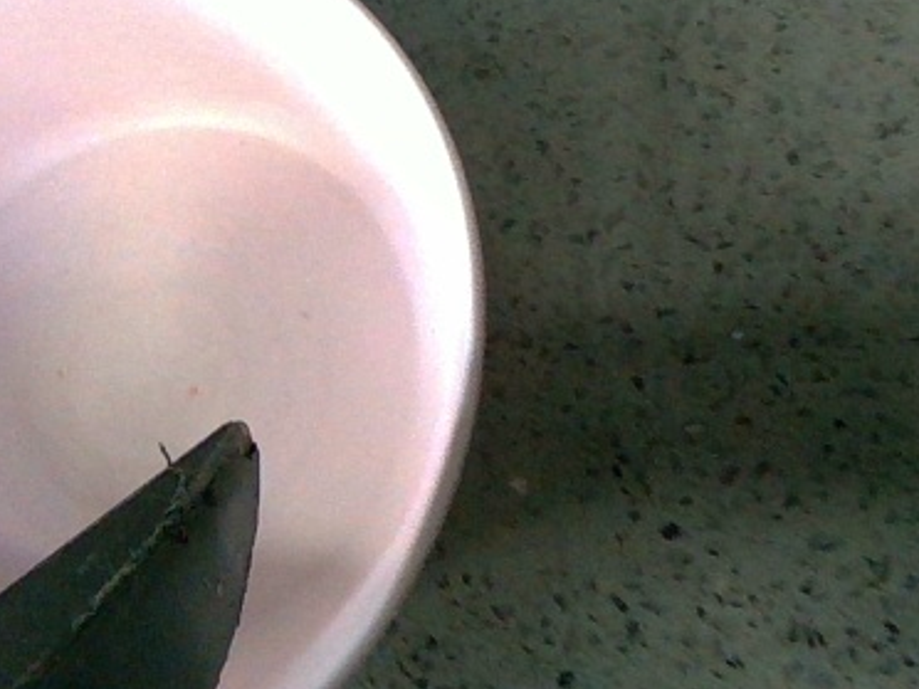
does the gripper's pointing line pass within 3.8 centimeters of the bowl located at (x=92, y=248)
no
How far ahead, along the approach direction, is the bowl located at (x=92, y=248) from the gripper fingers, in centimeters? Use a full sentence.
The bowl located at (x=92, y=248) lies ahead of the gripper tips, along the gripper axis, by 6.3 centimeters.
